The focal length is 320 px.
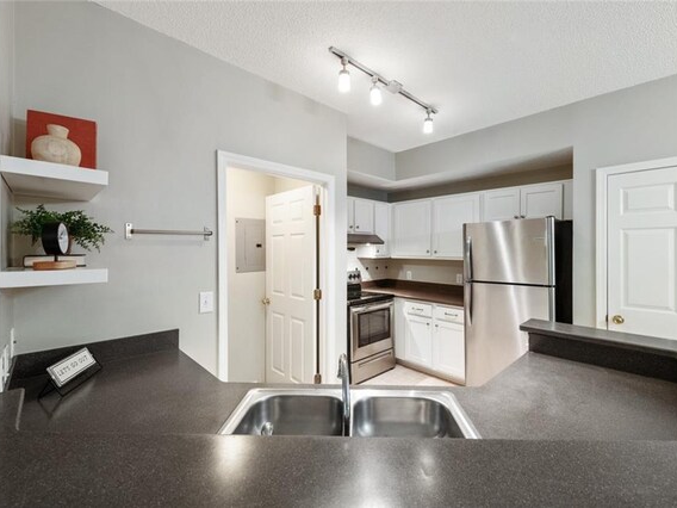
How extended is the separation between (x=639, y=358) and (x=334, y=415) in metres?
1.29

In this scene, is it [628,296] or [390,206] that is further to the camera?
[390,206]

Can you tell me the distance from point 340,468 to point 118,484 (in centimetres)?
35

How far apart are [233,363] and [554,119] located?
3601 millimetres

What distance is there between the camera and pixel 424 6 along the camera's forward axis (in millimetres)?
1526

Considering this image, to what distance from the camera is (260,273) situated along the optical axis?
11.0 feet

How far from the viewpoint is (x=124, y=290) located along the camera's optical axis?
166cm

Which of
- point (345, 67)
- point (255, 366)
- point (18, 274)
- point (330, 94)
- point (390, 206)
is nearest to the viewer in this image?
point (18, 274)

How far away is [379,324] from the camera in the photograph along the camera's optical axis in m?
3.59

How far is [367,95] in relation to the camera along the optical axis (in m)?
2.42

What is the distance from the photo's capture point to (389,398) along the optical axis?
1.20m

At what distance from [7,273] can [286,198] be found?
6.92 ft

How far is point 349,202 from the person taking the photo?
3.71 m

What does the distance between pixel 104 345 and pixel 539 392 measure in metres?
1.93

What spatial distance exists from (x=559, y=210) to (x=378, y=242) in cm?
186

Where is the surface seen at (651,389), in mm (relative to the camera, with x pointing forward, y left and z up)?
(1180, -1196, -516)

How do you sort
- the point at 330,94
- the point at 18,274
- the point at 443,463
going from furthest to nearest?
the point at 330,94 > the point at 18,274 > the point at 443,463

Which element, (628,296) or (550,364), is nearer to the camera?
(550,364)

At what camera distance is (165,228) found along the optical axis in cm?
179

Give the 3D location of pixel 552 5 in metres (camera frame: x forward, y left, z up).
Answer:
(1.49, -1.02, 1.19)

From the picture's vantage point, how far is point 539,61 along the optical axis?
1.94 metres

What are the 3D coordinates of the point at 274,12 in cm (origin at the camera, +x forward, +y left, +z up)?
(159, 31, 119)

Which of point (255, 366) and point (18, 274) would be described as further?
point (255, 366)
